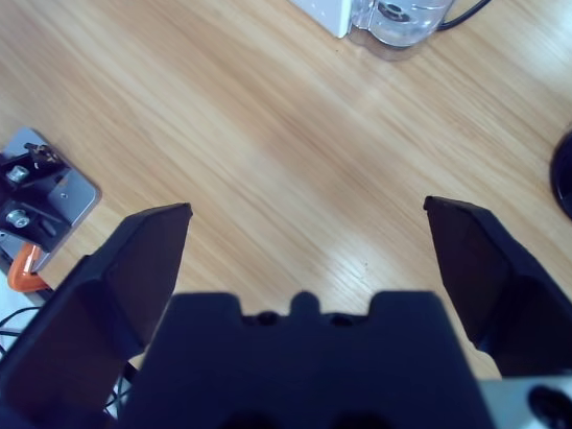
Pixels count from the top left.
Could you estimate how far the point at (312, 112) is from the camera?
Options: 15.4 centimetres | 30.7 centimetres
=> 30.7 centimetres
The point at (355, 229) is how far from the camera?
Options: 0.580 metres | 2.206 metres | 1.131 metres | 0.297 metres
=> 0.297 metres
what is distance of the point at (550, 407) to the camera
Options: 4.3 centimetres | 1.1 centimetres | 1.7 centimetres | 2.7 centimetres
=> 4.3 centimetres
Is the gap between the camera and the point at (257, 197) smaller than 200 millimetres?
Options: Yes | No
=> No
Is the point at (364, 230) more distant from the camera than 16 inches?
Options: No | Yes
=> No
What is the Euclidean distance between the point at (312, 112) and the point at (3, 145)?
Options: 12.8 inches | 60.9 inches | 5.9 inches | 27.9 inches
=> 12.8 inches
